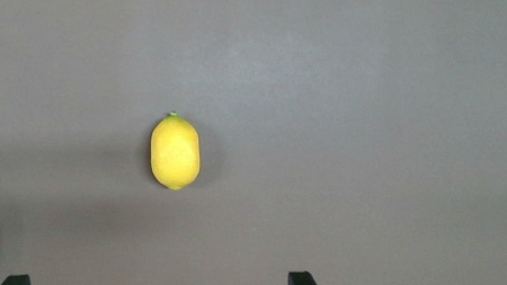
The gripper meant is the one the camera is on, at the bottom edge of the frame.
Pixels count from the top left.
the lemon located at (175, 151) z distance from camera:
0.502 m
